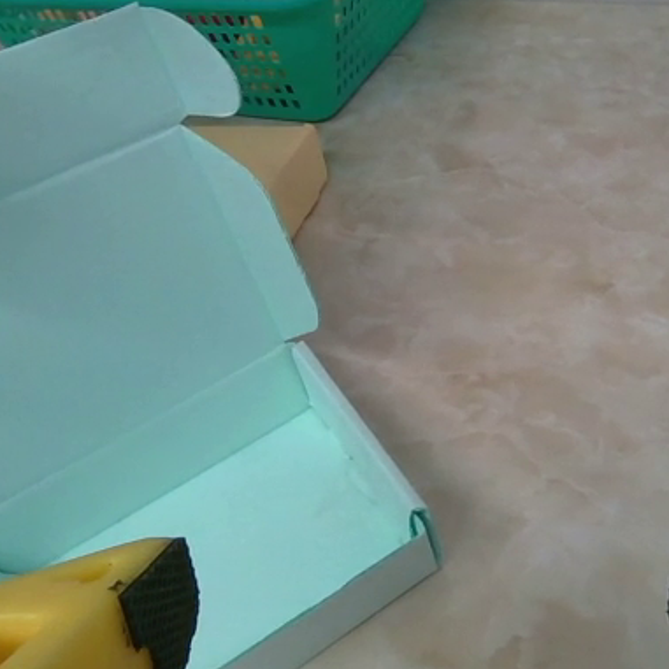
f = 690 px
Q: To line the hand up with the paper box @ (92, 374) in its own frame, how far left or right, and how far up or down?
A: Move 0.125 m to the left and 0.059 m down.
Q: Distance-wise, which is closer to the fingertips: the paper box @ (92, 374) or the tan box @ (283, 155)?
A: The paper box, it's closer.
